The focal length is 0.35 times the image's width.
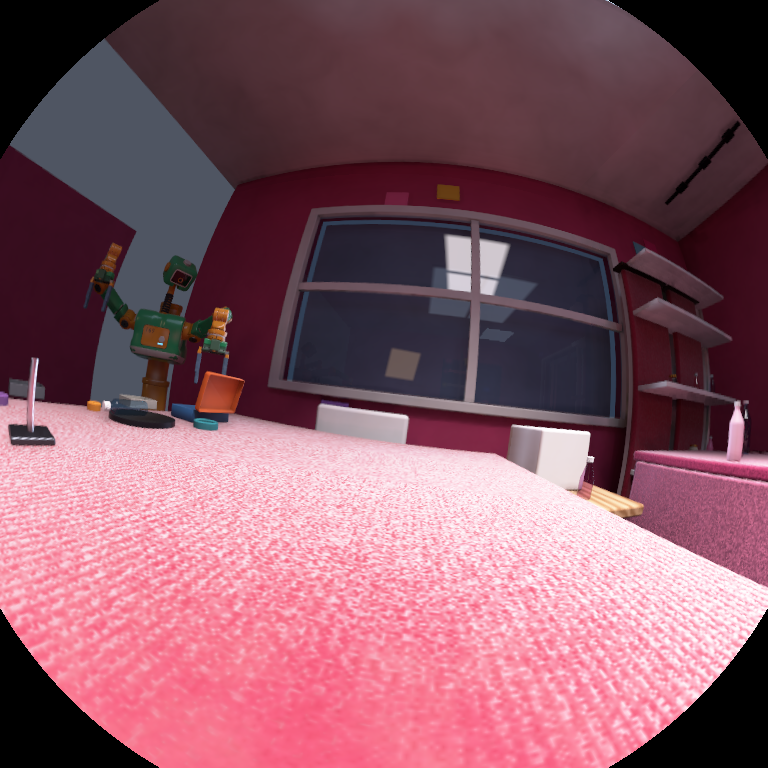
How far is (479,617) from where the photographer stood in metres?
0.115

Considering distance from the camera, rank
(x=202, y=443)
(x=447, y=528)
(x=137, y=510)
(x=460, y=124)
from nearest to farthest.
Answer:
1. (x=137, y=510)
2. (x=447, y=528)
3. (x=202, y=443)
4. (x=460, y=124)

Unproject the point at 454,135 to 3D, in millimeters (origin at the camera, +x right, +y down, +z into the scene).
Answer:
(555, -1957, 1413)

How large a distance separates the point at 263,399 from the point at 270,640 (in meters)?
1.790

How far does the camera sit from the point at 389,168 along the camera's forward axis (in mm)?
1806

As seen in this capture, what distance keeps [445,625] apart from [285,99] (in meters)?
2.620

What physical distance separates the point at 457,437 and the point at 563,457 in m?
0.783

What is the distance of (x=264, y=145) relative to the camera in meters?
1.564

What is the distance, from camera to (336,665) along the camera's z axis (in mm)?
74

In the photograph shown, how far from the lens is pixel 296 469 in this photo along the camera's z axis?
17.05 inches

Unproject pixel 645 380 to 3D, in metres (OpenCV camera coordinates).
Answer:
(1.596, -0.021, 1.081)

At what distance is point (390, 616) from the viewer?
0.118m

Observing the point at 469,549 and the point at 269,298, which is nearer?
the point at 469,549

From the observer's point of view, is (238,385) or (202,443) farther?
(238,385)

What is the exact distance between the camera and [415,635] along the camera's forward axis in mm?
102

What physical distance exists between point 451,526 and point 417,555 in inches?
3.37

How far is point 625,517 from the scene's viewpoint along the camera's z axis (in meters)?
0.506

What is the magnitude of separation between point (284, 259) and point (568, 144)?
2484 mm

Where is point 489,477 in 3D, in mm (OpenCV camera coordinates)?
(236, 209, 543)

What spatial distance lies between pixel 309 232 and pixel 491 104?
171.8cm

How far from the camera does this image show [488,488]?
448 millimetres

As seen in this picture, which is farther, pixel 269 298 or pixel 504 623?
pixel 269 298

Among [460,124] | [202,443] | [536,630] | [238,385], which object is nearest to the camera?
[536,630]
